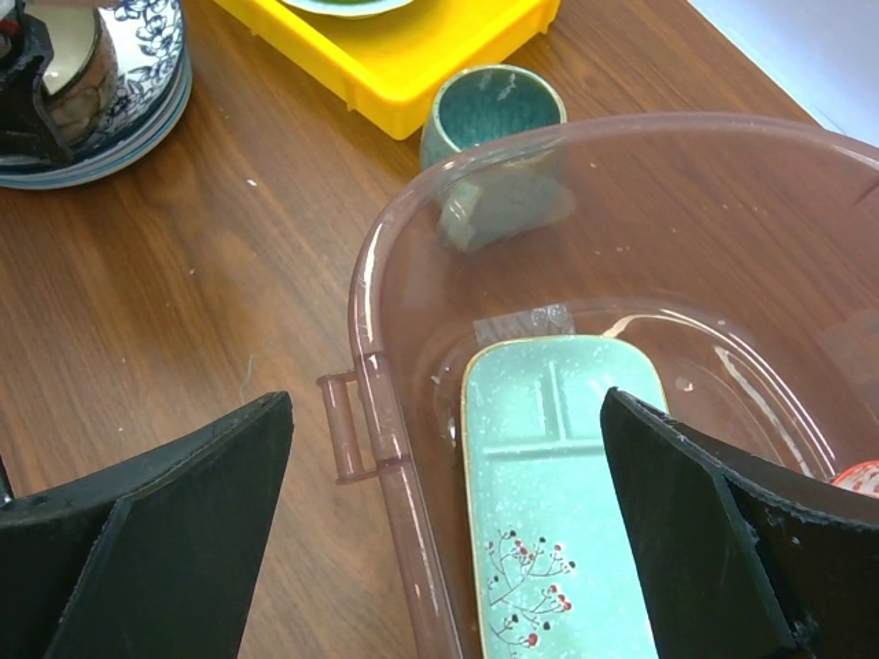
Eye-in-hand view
Q: Relative position in the image: is the tray located at (x=386, y=62) right or left of the plate located at (x=559, y=596)?
A: left
Q: If a person carried the plate located at (x=559, y=596) to the tray located at (x=386, y=62), would they be moving it farther from the camera or closer to the camera?
A: farther
Q: To put the plate located at (x=559, y=596) at the tray located at (x=386, y=62), which way in the frame must it move? Answer with up or down.
A: up
